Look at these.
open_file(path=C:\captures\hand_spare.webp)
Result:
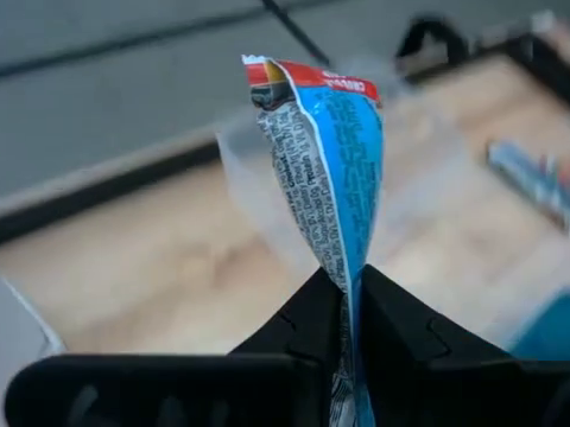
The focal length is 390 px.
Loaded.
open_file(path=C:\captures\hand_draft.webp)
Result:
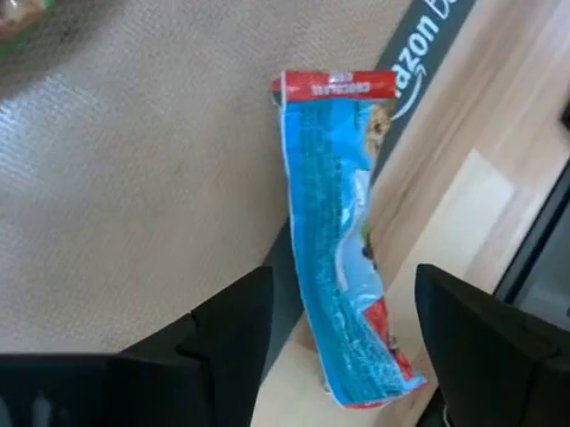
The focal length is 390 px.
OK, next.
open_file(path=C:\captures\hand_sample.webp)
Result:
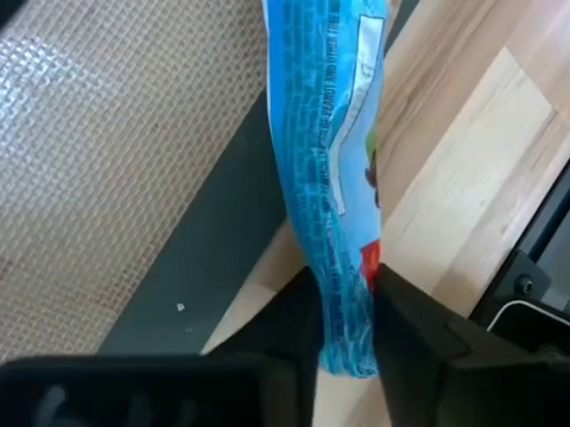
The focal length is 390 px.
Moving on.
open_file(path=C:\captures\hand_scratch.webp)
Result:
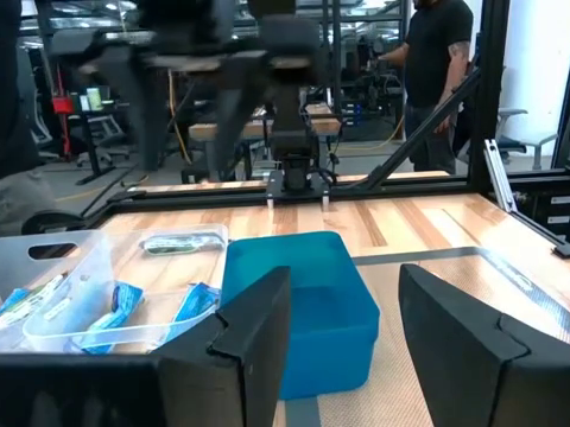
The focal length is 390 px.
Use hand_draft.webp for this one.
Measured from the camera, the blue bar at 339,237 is 126 millimeters away.
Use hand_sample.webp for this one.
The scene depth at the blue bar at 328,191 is 86 millimeters.
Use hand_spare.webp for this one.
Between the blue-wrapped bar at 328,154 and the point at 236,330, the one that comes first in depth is the blue-wrapped bar at 328,154.
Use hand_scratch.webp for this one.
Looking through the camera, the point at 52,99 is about 3862 millimeters away.
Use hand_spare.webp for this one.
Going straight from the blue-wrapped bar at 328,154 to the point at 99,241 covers 311 millimeters.
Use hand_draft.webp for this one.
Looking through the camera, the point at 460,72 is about 163 millimeters away.
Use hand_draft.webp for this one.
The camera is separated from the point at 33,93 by 123 millimeters.
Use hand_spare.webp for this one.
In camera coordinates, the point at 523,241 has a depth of 392 millimeters.
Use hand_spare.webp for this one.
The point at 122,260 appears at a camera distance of 340 millimeters.
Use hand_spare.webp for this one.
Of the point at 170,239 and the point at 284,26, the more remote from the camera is the point at 284,26.
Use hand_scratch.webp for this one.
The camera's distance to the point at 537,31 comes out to 3121 millimeters.
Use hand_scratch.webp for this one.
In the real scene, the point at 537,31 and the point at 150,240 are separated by 3805 millimeters, point to point.
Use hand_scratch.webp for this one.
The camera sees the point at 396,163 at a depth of 762 millimeters.
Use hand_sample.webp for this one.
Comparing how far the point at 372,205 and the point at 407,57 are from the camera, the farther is the point at 407,57.
